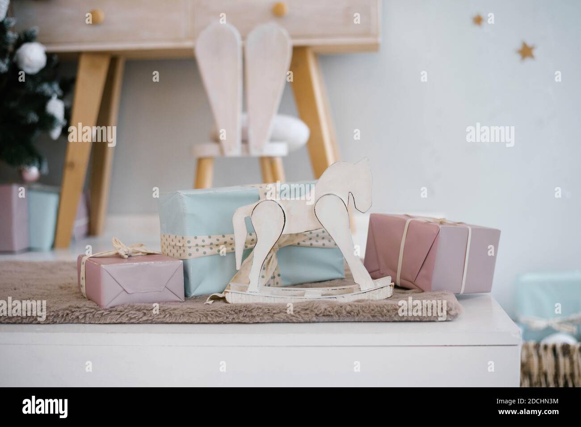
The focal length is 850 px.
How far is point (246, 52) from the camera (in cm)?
199.5
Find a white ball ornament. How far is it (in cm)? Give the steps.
Position in the image: (57, 113)
Edges: (55, 96), (57, 137)
Apparent size = √((57 − 55)² + (137 − 96)²) = 41 px
Real size ≈ 10.5 cm
Depth = focal length × real size / apparent size = 850 × 10.5 / 41 = 217.7 cm
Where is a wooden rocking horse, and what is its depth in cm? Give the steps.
Position in the image: (302, 221)
Edges: (226, 297), (370, 190)
Apparent size = √((370 − 226)² + (297 − 190)²) = 179 px
Real size ≈ 28.5 cm
Depth = focal length × real size / apparent size = 850 × 28.5 / 179 = 135.3 cm
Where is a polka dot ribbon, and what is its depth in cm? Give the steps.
Position in the image: (228, 246)
Edges: (162, 249), (336, 246)
Apparent size = √((336 − 162)² + (249 − 246)²) = 174 px
Real size ≈ 29.2 cm
Depth = focal length × real size / apparent size = 850 × 29.2 / 174 = 142.6 cm
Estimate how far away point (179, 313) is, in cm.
130.8
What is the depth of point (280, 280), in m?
1.480
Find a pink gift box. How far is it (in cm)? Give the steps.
Position in the image: (431, 253)
Edges: (368, 243), (494, 262)
Apparent size = √((494 − 368)² + (262 − 243)²) = 127 px
Real size ≈ 21.5 cm
Depth = focal length × real size / apparent size = 850 × 21.5 / 127 = 143.9 cm
